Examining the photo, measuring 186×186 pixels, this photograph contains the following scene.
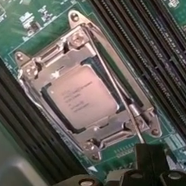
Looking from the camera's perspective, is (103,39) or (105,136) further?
(105,136)

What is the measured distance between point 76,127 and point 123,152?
1.55 inches

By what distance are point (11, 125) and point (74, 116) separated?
6.1 centimetres

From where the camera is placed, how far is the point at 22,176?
0.890 feet

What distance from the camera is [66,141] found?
249 millimetres

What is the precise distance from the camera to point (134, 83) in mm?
199

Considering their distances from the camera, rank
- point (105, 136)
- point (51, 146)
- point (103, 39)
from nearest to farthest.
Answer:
1. point (103, 39)
2. point (105, 136)
3. point (51, 146)

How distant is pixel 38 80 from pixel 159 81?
0.276 feet

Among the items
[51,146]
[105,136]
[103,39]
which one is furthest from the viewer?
[51,146]

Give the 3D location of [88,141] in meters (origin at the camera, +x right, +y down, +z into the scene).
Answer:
(-0.003, 0.035, 0.231)

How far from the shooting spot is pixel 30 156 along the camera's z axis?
26.3cm

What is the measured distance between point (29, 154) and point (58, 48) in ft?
0.34

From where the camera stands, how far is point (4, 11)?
21.3cm

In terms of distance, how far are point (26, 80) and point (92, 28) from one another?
69mm

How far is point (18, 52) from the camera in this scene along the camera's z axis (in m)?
0.22

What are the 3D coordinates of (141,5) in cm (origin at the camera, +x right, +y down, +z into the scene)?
(2.8, -5.0, 17.2)

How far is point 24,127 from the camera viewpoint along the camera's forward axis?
9.90 inches

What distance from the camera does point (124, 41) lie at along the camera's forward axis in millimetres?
184

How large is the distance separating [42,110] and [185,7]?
133 millimetres

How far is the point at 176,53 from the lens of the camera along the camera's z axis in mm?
181

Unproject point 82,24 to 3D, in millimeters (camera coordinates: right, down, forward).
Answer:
(-7, -43, 193)

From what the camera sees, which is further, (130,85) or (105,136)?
(105,136)
